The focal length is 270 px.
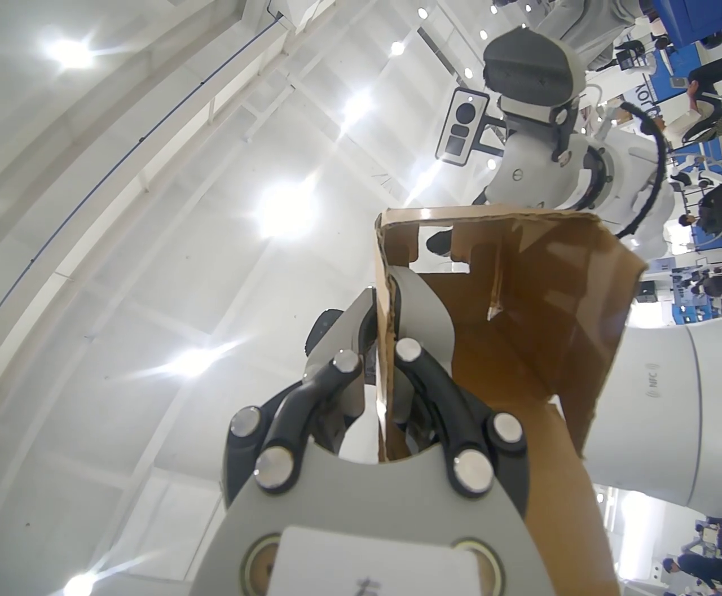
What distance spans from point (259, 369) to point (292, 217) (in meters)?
2.228

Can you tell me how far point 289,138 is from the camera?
388.3 cm

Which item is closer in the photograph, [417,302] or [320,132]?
[417,302]

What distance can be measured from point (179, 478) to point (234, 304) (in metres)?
2.408

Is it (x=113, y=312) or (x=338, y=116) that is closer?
(x=113, y=312)

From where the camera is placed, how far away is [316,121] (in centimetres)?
398.5

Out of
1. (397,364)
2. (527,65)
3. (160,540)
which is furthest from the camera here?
(160,540)

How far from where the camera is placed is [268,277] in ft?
12.451

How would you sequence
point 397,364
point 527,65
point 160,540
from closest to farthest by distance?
point 397,364
point 527,65
point 160,540

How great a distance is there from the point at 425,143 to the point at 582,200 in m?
4.918

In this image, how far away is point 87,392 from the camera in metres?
2.986

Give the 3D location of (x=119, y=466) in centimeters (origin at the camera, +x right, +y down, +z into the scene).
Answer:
(-317.5, 230.4, 305.1)

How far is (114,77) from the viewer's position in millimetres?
2976

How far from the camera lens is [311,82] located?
3955 millimetres

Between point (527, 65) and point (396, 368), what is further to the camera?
point (527, 65)

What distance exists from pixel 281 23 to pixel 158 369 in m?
5.026

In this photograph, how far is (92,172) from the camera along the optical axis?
9.549 feet

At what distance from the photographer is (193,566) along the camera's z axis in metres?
3.199

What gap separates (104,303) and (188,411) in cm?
174.5

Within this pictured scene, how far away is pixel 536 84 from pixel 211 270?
409.4cm

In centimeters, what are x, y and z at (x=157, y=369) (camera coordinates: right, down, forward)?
(-274.3, 110.3, 331.0)

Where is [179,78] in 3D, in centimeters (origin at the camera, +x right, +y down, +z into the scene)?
(-250.5, -268.2, 327.8)

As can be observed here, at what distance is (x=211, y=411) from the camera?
3516 mm
